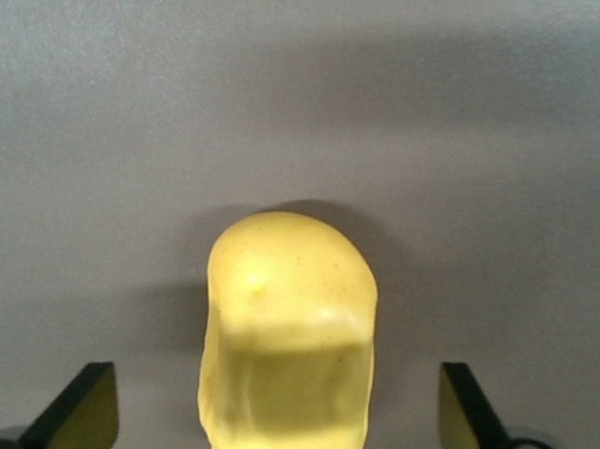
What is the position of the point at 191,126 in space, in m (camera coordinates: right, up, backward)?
(-0.035, 0.031, -0.177)

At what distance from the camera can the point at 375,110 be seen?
0.174m

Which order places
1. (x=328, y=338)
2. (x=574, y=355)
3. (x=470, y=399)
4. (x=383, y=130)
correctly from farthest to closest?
(x=574, y=355), (x=383, y=130), (x=328, y=338), (x=470, y=399)

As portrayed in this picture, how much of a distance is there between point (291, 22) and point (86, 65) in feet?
0.214

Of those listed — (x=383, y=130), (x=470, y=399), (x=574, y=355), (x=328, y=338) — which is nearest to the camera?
(x=470, y=399)

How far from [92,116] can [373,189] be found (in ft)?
0.306

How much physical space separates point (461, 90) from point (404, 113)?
0.76 inches

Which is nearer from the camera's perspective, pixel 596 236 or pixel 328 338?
pixel 328 338

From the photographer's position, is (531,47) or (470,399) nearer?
(470,399)

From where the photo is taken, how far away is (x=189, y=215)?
0.609 ft

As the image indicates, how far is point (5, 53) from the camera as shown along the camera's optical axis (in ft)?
0.560

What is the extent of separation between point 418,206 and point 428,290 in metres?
0.031

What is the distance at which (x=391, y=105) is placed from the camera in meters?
0.174

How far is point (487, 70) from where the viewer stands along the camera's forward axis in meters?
0.170

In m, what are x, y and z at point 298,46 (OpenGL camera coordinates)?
(0.000, 0.055, -0.169)

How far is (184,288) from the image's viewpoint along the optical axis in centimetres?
19.4

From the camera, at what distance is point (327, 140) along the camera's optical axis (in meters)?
0.178

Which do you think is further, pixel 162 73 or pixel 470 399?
pixel 162 73

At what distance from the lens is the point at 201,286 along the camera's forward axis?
0.194 m

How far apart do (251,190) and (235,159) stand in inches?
0.46

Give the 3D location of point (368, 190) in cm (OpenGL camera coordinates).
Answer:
(2.3, 1.1, -18.2)

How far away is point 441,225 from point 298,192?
49 millimetres

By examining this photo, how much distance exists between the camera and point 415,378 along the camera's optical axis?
0.204 metres
